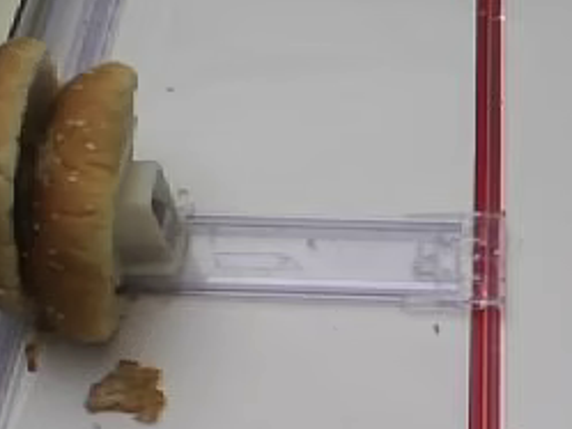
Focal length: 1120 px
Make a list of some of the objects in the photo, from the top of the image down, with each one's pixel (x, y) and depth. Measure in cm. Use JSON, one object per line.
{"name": "brown food piece", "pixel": [83, 159], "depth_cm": 33.5}
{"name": "clear plastic rail", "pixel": [414, 262], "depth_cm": 40.6}
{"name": "brown food piece", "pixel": [134, 388], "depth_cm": 37.7}

